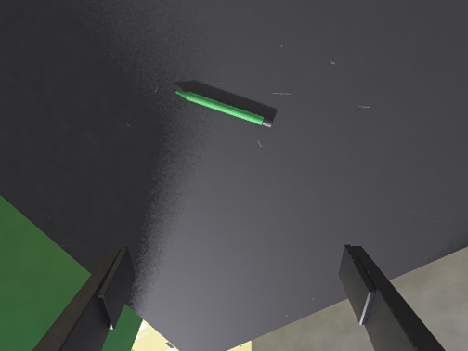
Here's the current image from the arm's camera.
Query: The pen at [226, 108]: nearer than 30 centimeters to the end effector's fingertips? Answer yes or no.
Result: Yes
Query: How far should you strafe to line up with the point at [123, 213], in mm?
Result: 142 millimeters to the left, roughly.
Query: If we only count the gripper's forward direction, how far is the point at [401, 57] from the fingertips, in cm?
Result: 22.7 centimeters in the pointing direction.
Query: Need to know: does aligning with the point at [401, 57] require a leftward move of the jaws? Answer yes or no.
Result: No
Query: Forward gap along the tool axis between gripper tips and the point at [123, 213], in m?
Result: 0.234 meters forward.
